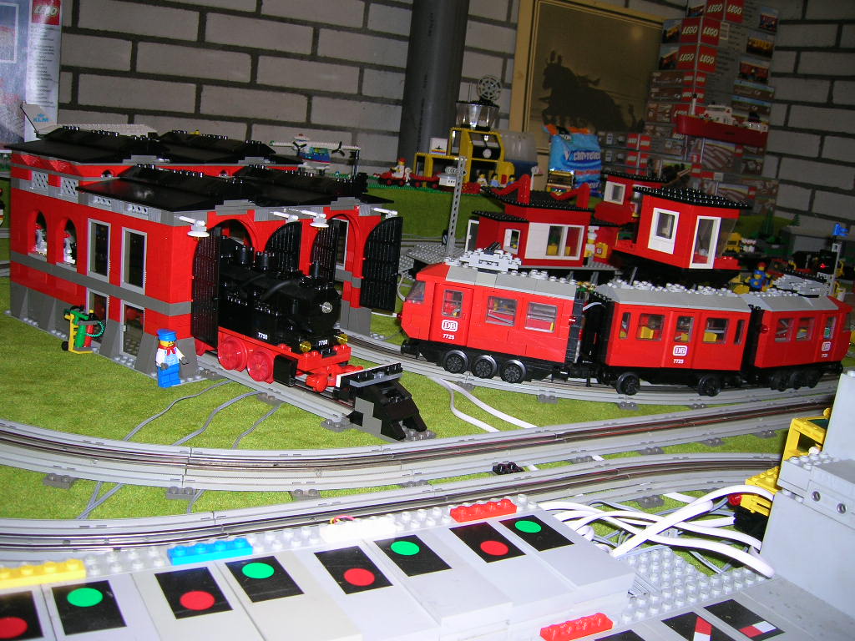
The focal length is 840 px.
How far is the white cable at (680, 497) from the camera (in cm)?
50.7
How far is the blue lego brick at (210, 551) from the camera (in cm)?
34.1
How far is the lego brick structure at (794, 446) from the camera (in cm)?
48.8
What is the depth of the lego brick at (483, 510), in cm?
39.8
